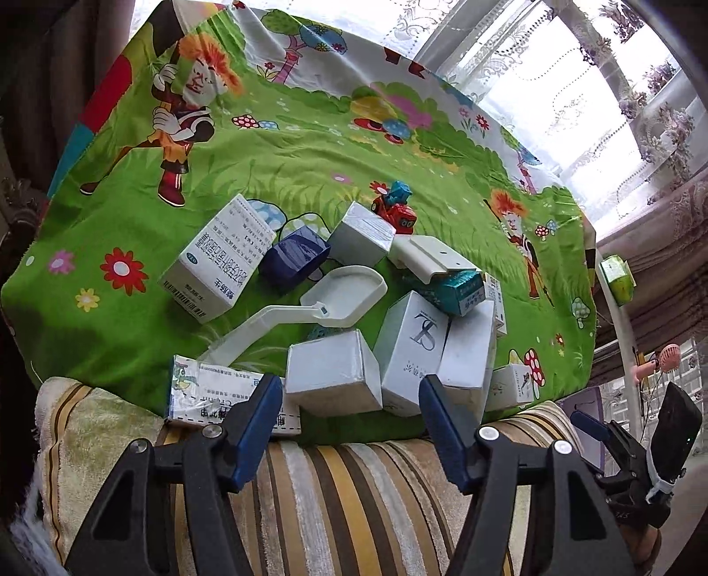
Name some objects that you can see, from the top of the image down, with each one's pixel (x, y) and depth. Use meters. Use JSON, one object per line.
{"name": "red toy car", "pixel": [402, 216], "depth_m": 0.252}
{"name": "white cardboard box", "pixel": [362, 237], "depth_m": 0.202}
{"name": "dark blue box", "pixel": [290, 261], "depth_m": 0.183}
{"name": "white cardboard box", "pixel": [209, 276], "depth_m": 0.124}
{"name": "white cardboard box", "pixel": [493, 292], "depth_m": 0.296}
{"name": "teal box", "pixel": [455, 293], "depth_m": 0.186}
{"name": "white plastic scoop", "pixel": [345, 294], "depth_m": 0.170}
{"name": "white cardboard box", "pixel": [408, 348], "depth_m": 0.182}
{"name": "white cardboard box", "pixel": [465, 370], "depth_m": 0.171}
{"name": "white cardboard box", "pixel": [336, 374], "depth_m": 0.132}
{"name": "white cardboard box", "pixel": [511, 385], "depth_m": 0.214}
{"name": "white cardboard box", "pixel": [202, 394], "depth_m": 0.111}

